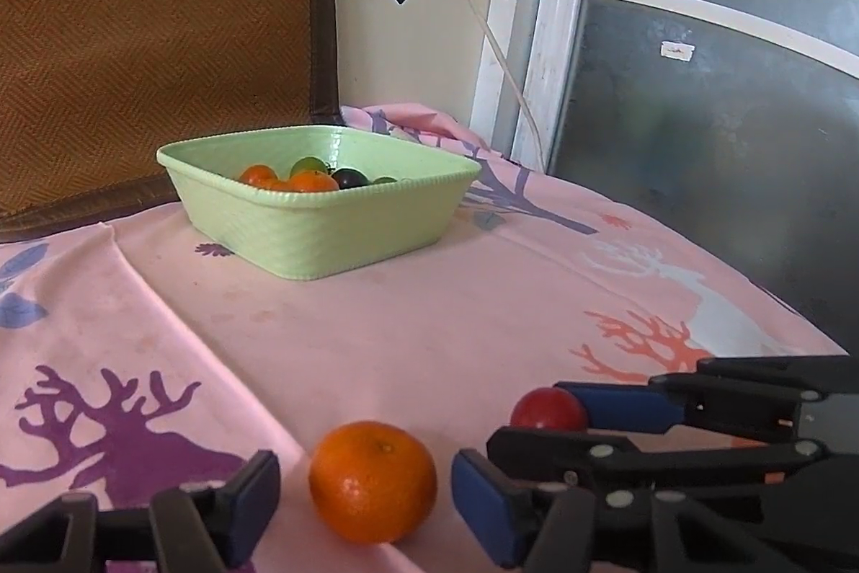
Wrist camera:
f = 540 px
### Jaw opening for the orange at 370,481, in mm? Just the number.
35

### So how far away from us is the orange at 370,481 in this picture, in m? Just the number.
0.134

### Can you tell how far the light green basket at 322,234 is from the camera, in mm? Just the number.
266

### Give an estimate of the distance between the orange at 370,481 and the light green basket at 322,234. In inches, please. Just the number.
6.3

